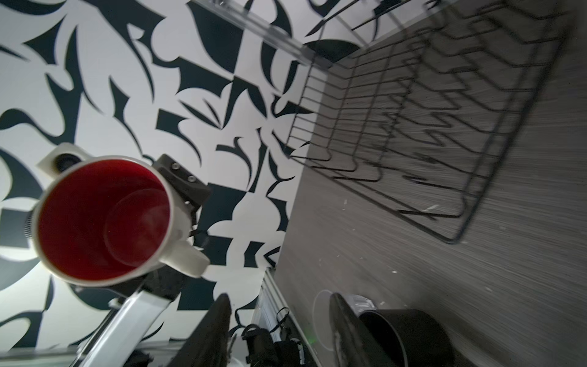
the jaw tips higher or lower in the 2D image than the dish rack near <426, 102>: lower
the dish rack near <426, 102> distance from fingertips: 16.3 inches
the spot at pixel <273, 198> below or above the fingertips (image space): above
